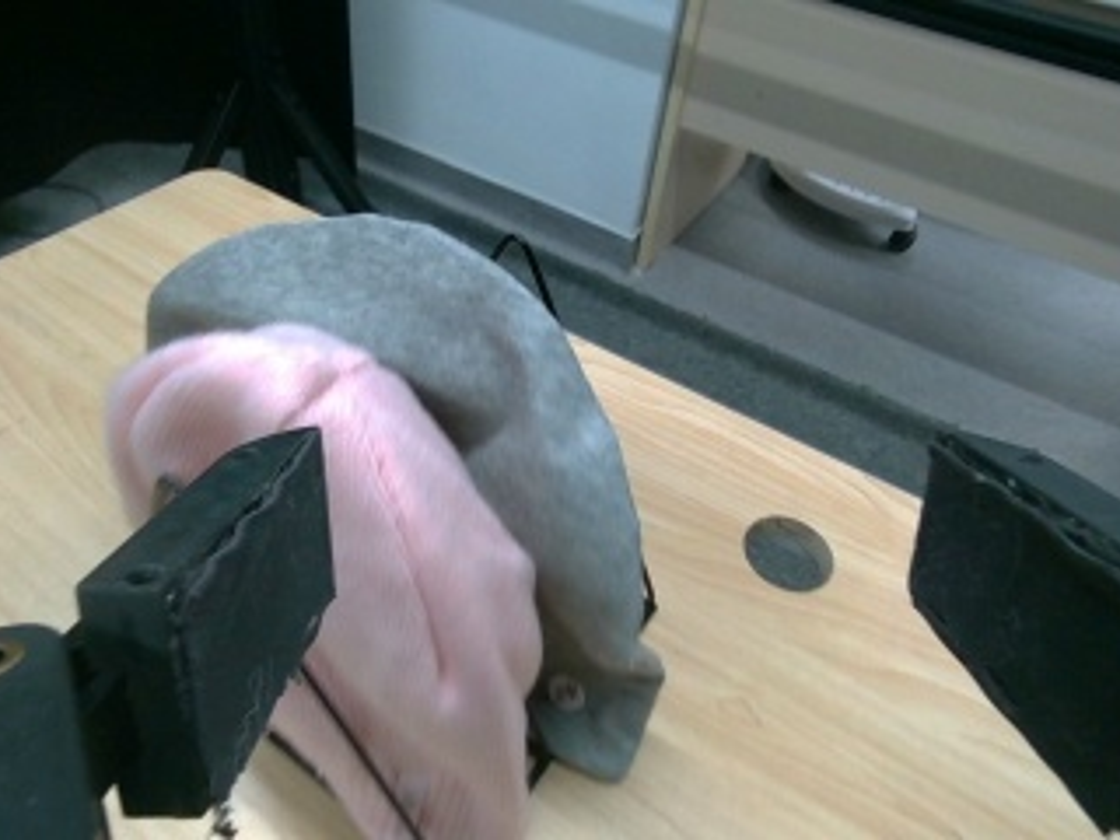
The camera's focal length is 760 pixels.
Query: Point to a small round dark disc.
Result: (792, 558)
